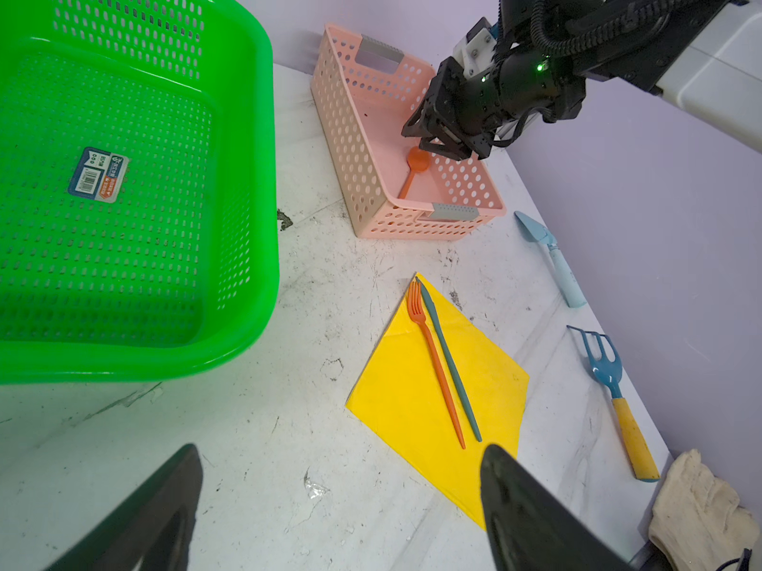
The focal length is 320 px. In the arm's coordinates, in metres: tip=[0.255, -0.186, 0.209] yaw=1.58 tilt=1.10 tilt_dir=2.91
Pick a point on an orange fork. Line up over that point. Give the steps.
Orange fork: at (415, 302)
Going straight down, the gripper lands at: (231, 492)
Error right in the picture: about 0.185 m
Error up in the picture: about 0.187 m
Picture right, in the arm's axes = (cos(yaw), sin(yaw)) = (cos(1.58), sin(1.58)) = (-0.009, 1.000)
Picture up, in the arm's axes = (-sin(yaw), cos(yaw)) = (-1.000, -0.009)
Move = error right * picture right + error up * picture up = 0.185 * (-0.009, 1.000) + 0.187 * (-1.000, -0.009) = (-0.189, 0.183) m
Target = tip + move = (0.255, -0.186) + (-0.189, 0.183) = (0.066, -0.003) m
Distance to move = sqrt((-0.189)^2 + 0.183^2) = 0.263 m
Lined up before moving (within 0.02 m)? 0.263 >= 0.02, so no
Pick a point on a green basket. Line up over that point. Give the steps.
Green basket: at (49, 284)
Going straight down, the gripper lands at: (231, 492)
Error right in the picture: about -0.156 m
Error up in the picture: about 0.123 m
Picture right, in the arm's axes = (cos(yaw), sin(yaw)) = (cos(1.58), sin(1.58)) = (-0.009, 1.000)
Picture up, in the arm's axes = (-sin(yaw), cos(yaw)) = (-1.000, -0.009)
Move = error right * picture right + error up * picture up = -0.156 * (-0.009, 1.000) + 0.123 * (-1.000, -0.009) = (-0.122, -0.157) m
Target = tip + move = (0.255, -0.186) + (-0.122, -0.157) = (0.133, -0.343) m
Distance to move = sqrt((-0.122)^2 + (-0.157)^2) = 0.199 m
Lined up before moving (within 0.02 m)? 0.199 >= 0.02, so no
